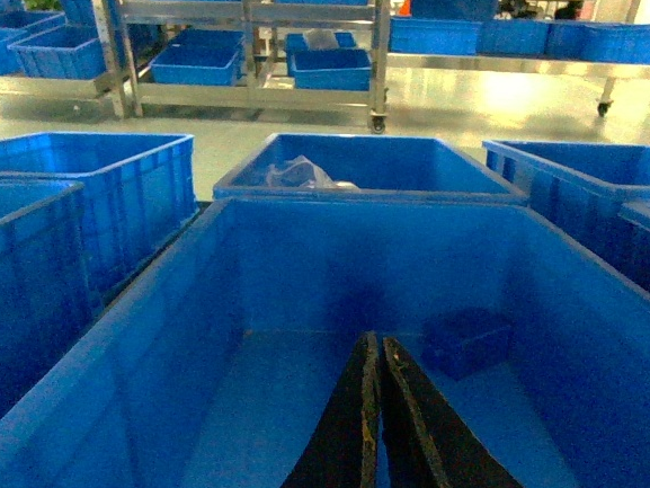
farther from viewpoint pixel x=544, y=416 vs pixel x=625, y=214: Pixel x=625, y=214
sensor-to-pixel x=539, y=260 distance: 40.4 cm
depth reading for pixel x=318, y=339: 49.5 cm
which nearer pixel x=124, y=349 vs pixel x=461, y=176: Pixel x=124, y=349
